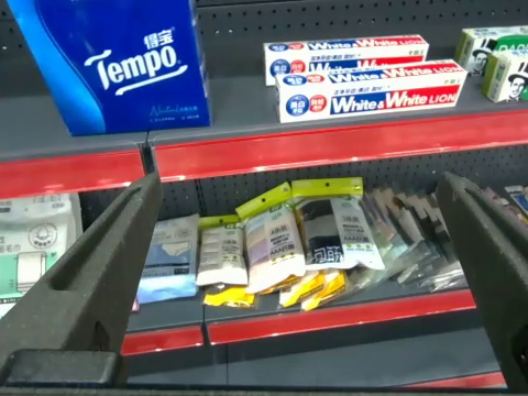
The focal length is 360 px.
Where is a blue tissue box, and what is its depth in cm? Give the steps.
Position in the image: (116, 61)
Edges: (40, 68), (200, 57)
Size in pixels = √((200 − 40)² + (68 − 57)²) = 160 px
Actual size ≈ 15.9 cm
Depth = focal length × actual size ÷ size in pixels = 360 × 15.9 ÷ 160 = 35.8 cm
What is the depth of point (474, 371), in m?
0.944
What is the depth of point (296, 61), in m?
0.456
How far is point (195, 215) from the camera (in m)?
0.826
